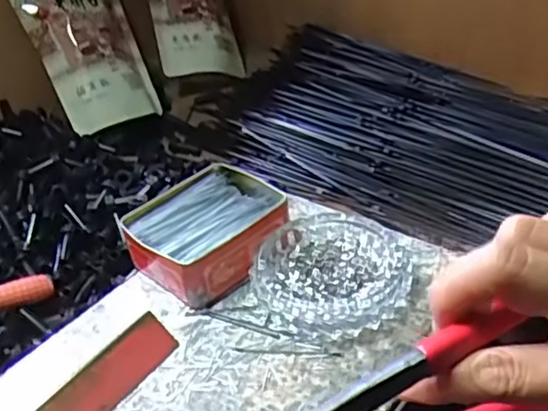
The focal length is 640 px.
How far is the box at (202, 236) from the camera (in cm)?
55.9
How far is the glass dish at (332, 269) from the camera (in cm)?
51.1
